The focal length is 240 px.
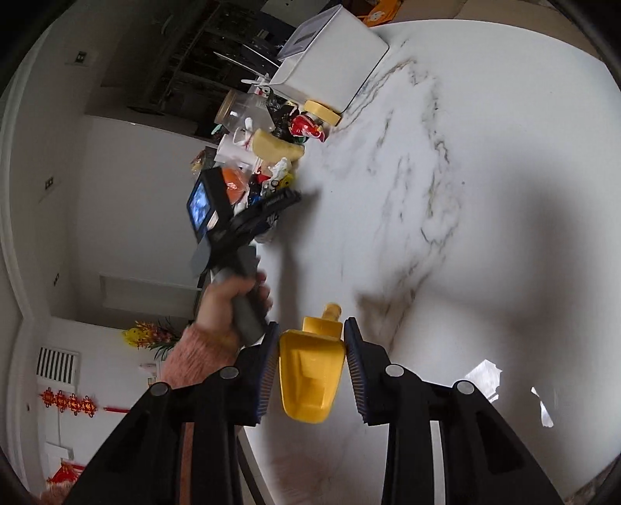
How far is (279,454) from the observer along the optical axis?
0.993 ft

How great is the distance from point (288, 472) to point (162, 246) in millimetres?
3710

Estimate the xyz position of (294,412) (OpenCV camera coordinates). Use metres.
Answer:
(-0.012, 0.090, 0.130)

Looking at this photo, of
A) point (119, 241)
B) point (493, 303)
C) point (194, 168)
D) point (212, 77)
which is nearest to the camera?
point (493, 303)

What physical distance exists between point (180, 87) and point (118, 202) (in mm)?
3166

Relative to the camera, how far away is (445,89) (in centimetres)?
17.1

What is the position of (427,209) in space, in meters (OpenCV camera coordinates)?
(0.101, -0.053, 0.190)

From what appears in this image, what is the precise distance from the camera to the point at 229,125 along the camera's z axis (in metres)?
0.462

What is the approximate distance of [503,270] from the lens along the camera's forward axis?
13.2 cm

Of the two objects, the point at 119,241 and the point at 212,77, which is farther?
the point at 212,77

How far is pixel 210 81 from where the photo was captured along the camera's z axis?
13.394ft

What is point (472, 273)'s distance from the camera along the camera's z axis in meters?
0.152

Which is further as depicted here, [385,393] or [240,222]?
[240,222]

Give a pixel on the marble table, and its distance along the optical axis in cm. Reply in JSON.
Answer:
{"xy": [484, 194], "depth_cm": 14.7}

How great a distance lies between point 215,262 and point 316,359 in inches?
6.88

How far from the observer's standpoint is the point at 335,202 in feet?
0.955

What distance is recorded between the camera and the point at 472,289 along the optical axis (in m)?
0.150

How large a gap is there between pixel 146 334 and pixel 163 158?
2212 mm
